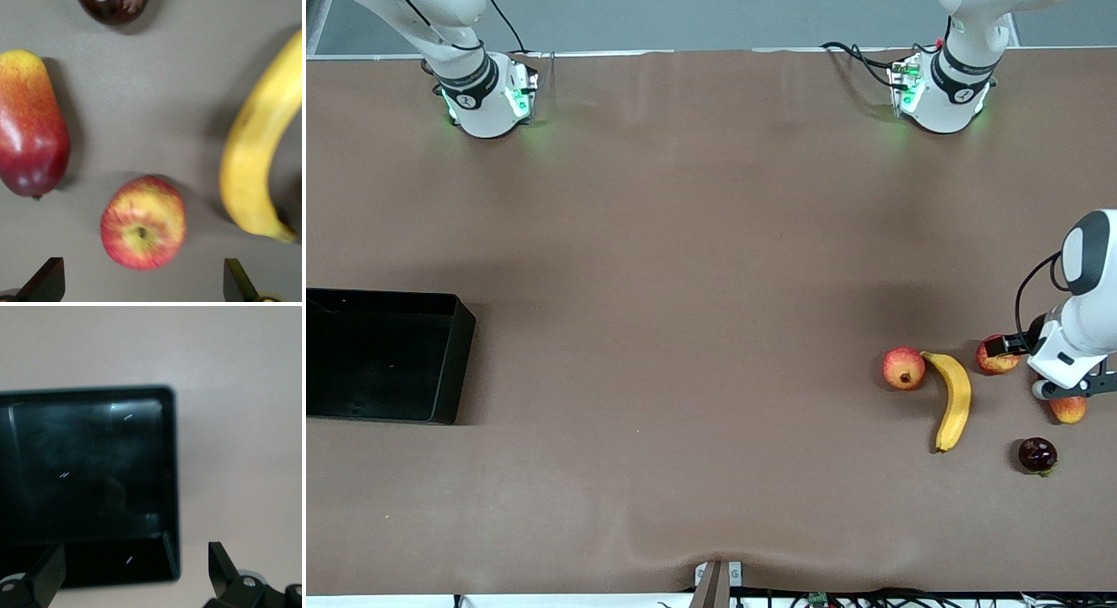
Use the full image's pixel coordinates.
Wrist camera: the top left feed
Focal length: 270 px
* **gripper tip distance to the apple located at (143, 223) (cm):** 5
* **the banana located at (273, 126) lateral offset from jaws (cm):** 10 to the right
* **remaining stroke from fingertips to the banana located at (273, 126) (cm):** 5
